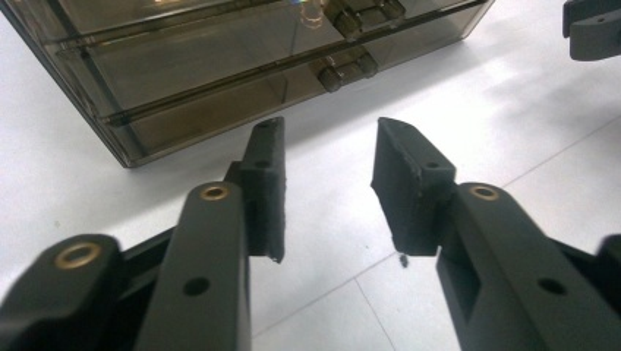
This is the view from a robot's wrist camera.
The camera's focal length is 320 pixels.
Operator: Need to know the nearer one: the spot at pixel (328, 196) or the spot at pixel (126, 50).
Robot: spot at pixel (126, 50)
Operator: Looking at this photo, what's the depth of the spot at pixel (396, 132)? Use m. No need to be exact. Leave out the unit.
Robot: 0.10
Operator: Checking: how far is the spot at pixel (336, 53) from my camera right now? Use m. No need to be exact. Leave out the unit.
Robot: 0.16
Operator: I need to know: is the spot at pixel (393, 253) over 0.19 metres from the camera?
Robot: No.
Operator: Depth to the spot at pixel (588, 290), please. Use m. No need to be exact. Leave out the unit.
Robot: 0.05
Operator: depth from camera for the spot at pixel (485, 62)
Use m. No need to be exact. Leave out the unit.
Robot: 0.22
